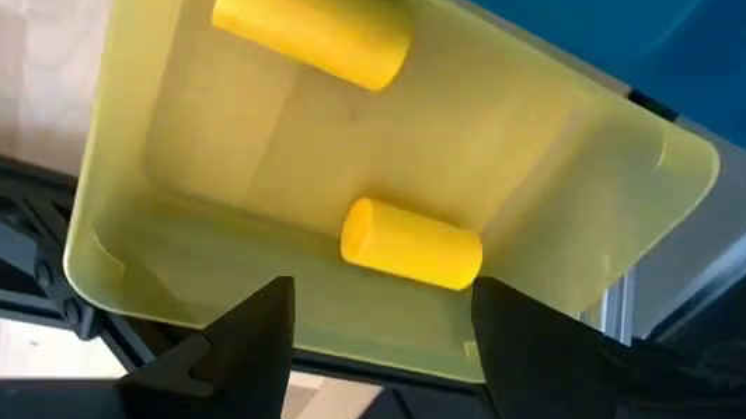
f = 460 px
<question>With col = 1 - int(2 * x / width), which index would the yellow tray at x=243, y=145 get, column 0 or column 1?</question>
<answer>column 1</answer>
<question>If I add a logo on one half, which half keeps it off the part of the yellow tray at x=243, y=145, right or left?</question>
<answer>right</answer>
